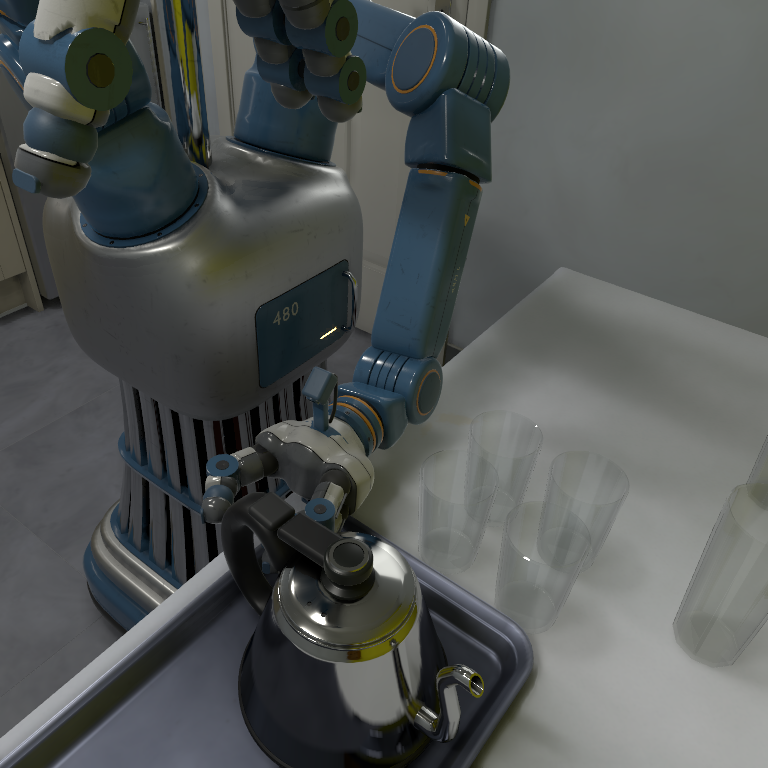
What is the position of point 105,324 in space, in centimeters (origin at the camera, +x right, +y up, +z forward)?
(-36.2, 7.7, 90.3)

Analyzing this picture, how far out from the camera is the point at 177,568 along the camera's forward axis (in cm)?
118.9

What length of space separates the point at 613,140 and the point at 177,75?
1.011m

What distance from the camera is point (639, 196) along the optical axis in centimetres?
152.6

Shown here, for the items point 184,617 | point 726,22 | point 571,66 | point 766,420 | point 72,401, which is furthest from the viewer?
point 72,401

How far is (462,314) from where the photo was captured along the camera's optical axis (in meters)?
1.981

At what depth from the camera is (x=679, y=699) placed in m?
0.519

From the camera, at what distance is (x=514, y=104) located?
5.240 ft

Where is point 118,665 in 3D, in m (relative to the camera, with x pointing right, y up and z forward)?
(-0.191, -0.202, 0.499)

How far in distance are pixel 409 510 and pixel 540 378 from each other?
10.70 inches

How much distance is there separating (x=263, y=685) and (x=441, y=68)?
53.5cm

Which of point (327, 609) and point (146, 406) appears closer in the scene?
point (327, 609)

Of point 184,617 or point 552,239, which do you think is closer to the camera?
point 184,617

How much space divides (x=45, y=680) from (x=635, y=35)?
1.680 metres

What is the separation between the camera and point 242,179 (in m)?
0.895

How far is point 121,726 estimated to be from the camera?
1.577 ft

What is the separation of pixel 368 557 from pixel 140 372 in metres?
0.583

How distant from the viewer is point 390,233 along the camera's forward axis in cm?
200.7

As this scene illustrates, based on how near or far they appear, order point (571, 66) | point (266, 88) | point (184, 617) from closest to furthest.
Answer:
point (184, 617)
point (266, 88)
point (571, 66)

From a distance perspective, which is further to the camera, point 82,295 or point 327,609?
point 82,295

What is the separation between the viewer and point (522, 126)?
5.284 ft

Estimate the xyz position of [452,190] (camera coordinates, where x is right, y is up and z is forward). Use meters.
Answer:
(0.063, 0.179, 0.641)

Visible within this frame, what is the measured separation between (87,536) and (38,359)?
750mm
